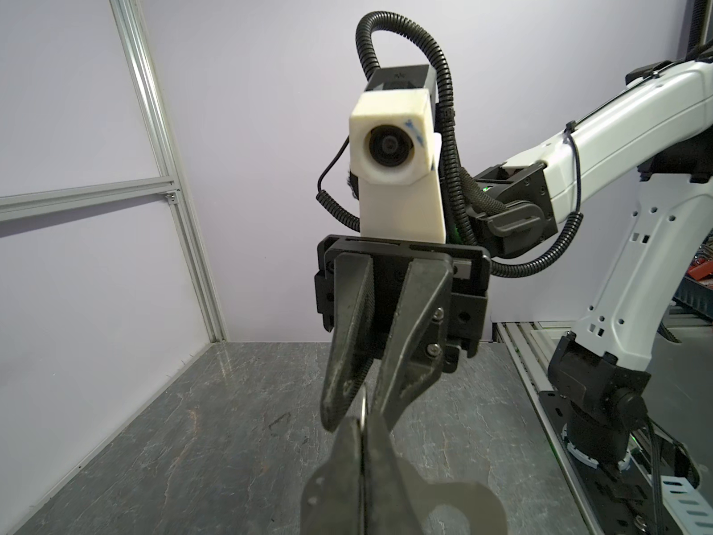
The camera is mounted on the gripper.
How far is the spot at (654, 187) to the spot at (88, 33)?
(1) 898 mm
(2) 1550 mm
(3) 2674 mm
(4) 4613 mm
1
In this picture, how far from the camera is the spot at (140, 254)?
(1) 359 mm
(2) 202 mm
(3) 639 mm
3
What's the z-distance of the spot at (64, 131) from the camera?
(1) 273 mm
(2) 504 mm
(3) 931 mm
2
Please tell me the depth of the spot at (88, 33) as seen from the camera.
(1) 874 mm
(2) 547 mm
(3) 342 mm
2
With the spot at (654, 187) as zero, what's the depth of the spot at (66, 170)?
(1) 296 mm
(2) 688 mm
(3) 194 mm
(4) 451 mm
3
